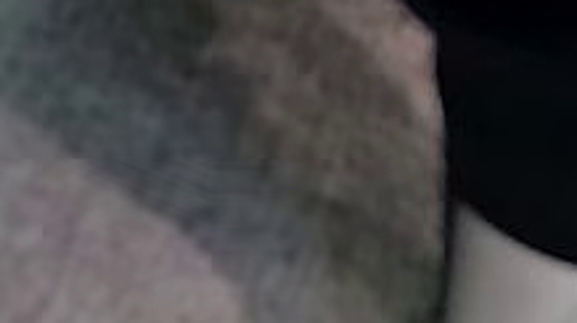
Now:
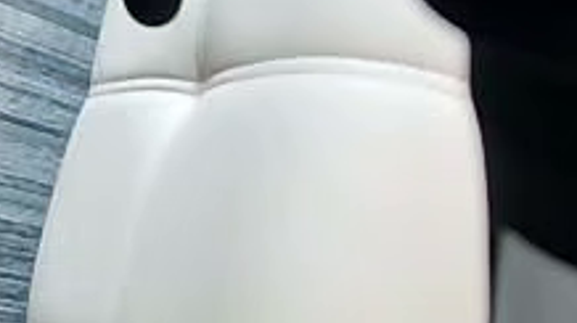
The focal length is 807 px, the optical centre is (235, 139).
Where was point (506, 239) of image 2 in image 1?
on the gripper
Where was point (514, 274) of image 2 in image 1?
on the gripper
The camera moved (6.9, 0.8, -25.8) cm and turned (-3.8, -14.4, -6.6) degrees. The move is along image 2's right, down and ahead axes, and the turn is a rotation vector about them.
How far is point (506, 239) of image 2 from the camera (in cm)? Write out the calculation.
In image 1: it moves with the camera, so can't triangulate
Estimated depth ≈ 7.7 cm
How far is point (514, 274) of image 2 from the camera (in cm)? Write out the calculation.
In image 1: it moves with the camera, so can't triangulate
Estimated depth ≈ 7.7 cm
